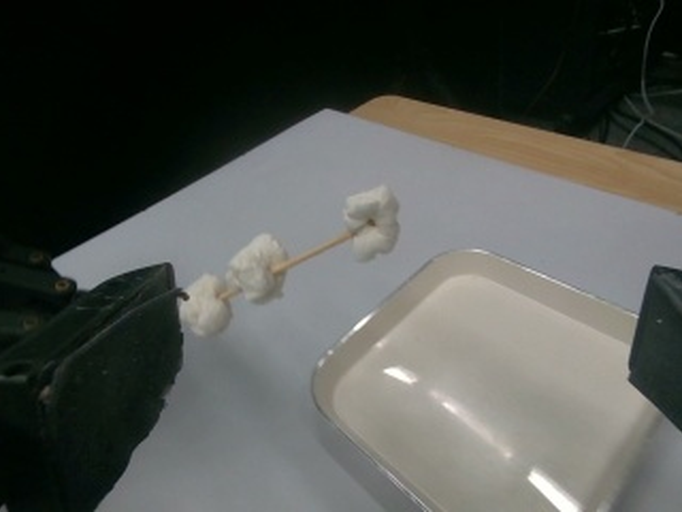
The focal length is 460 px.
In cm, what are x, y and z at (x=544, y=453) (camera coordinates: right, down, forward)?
(9.7, 9.4, 21.6)

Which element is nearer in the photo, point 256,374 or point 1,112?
point 256,374

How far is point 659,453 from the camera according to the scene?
206 millimetres

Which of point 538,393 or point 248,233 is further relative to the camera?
point 248,233

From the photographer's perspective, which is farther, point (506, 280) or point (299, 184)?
point (299, 184)

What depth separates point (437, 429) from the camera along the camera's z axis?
0.778 feet

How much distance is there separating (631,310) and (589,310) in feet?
0.10

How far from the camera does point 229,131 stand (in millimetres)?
751

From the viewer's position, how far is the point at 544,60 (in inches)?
55.28

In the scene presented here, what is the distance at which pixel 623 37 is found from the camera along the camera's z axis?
4.906ft

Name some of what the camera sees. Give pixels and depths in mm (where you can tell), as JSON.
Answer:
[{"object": "tray", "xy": [333, 374], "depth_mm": 269}, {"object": "skewer", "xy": [314, 250]}]

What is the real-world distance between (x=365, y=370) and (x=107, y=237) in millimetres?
315

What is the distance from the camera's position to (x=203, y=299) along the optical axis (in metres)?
0.17

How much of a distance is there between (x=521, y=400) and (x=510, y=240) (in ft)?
0.43

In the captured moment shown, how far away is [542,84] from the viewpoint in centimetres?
145.1

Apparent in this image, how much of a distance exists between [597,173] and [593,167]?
0.036 feet

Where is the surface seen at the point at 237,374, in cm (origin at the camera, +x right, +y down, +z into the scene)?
(-6.5, 7.5, 29.6)

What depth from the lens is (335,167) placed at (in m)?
0.47
